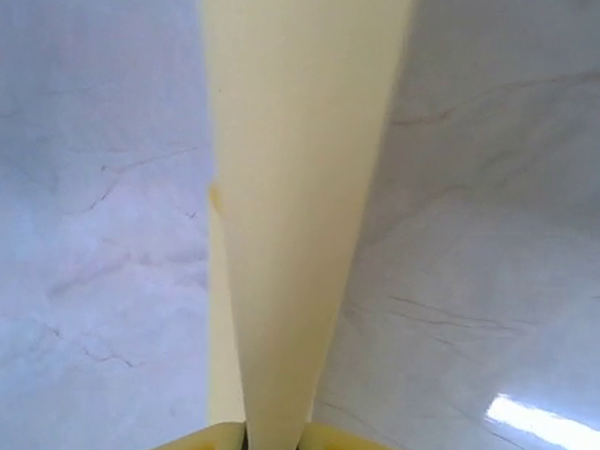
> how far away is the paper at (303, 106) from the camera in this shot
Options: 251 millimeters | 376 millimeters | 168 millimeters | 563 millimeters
168 millimeters
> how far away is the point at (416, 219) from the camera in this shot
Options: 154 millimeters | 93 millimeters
154 millimeters
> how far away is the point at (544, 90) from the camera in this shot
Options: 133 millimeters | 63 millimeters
133 millimeters
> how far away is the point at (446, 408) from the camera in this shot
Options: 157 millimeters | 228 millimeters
157 millimeters
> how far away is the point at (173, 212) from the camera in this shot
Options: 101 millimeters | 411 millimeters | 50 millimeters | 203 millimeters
203 millimeters
